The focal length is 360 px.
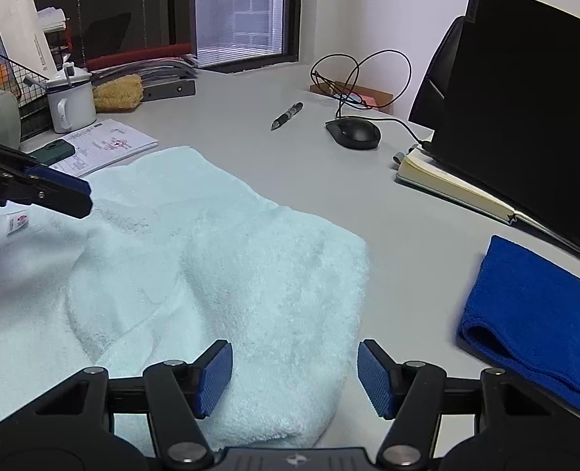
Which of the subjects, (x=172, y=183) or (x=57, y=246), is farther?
(x=172, y=183)

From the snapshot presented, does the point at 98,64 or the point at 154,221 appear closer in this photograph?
the point at 154,221

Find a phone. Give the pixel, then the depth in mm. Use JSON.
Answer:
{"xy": [53, 152], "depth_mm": 463}

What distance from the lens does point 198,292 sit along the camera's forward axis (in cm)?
23.9

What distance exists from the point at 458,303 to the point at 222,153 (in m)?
0.341

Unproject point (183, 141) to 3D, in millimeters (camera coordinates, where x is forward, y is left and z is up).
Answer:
(500, 154, 136)

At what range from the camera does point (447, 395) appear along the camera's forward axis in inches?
3.18

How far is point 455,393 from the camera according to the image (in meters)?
0.080

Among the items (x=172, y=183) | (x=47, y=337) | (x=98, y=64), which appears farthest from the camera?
(x=98, y=64)

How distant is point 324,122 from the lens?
0.573 m

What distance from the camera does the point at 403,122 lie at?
59.9 centimetres

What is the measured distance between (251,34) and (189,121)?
4.128ft

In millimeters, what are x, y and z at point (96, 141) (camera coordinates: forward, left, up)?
(518, 312, 157)

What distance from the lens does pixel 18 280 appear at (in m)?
0.254

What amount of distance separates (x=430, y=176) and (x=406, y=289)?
0.173 meters

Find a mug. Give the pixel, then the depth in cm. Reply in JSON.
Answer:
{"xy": [70, 103], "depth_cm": 54.4}

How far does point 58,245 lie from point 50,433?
299mm

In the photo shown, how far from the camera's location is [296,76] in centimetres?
172.0

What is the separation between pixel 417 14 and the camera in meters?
1.441
